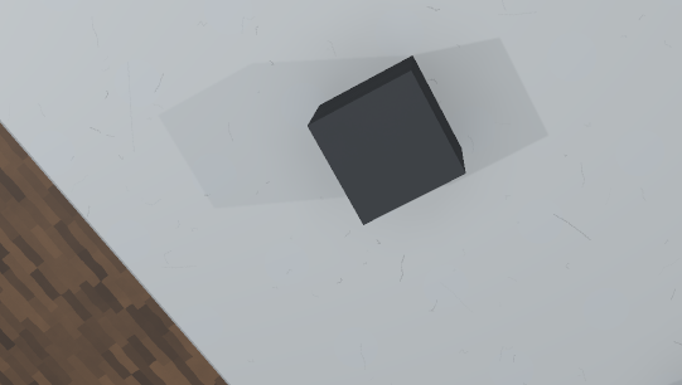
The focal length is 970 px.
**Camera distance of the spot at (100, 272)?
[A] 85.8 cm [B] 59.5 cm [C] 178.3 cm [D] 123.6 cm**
[D]

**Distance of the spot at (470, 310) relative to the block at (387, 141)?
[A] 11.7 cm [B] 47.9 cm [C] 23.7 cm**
[A]

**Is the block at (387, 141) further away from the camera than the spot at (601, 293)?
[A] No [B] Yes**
[A]

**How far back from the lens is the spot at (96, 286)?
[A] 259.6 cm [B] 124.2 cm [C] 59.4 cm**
[B]

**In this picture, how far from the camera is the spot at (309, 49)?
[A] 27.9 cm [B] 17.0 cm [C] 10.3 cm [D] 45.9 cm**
[D]

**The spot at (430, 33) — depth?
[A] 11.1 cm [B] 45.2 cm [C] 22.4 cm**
[B]

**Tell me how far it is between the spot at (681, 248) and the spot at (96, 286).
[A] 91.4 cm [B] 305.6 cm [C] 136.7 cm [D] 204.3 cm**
[A]

